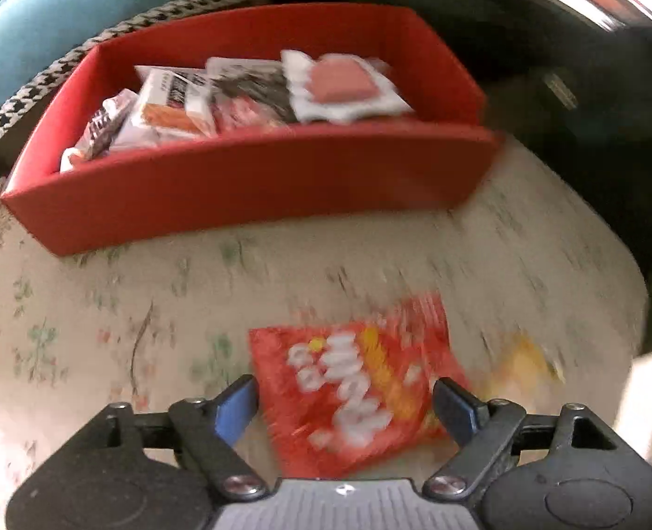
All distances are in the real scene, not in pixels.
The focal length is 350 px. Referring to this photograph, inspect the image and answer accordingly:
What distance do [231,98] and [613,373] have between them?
35.0cm

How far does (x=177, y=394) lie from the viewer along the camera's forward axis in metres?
0.16

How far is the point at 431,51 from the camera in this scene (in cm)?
22.3

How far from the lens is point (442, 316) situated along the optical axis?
0.18 meters

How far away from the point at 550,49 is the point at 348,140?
23.1cm

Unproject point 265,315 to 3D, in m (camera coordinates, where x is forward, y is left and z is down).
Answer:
(0.187, 0.033, 0.027)

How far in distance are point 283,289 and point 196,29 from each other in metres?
0.24

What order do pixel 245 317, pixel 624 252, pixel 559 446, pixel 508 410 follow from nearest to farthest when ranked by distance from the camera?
pixel 559 446 → pixel 508 410 → pixel 245 317 → pixel 624 252

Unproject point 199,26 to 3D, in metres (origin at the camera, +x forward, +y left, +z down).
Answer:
(0.238, 0.111, -0.210)

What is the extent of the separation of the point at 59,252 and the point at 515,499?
263 mm

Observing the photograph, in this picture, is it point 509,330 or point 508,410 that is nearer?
point 508,410

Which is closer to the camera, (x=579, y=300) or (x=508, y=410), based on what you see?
(x=508, y=410)

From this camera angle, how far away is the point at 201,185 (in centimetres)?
17.3

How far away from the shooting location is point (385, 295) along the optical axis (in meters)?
0.20

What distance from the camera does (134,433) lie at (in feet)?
0.24

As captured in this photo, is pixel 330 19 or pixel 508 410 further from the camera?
pixel 330 19

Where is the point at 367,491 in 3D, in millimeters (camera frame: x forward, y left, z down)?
(56, -7, 42)

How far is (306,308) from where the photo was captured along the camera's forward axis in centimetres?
19.0

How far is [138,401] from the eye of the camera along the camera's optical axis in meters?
0.16

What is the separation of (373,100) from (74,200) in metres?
0.20

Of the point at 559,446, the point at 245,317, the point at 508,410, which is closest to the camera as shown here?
the point at 559,446

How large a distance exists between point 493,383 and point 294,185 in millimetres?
160

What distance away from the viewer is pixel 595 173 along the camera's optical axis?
0.23m
